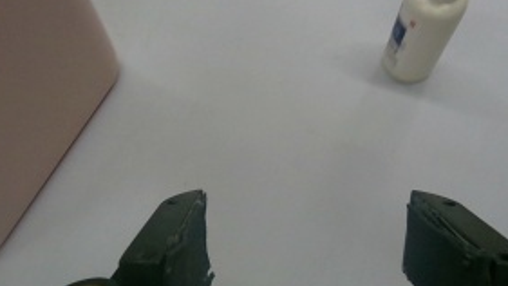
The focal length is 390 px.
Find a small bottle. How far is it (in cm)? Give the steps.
Location: (434, 4)
Opposite edges: (398, 14), (448, 39)
Apparent span = sqrt((448 - 398)**2 + (39 - 14)**2) = 56 px
Real span ~ 2.9 cm
Depth = focal length * real span / apparent span = 390 * 2.9 / 56 = 20.2 cm
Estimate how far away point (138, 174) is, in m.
0.21
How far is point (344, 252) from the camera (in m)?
0.20
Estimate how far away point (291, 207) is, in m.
0.20
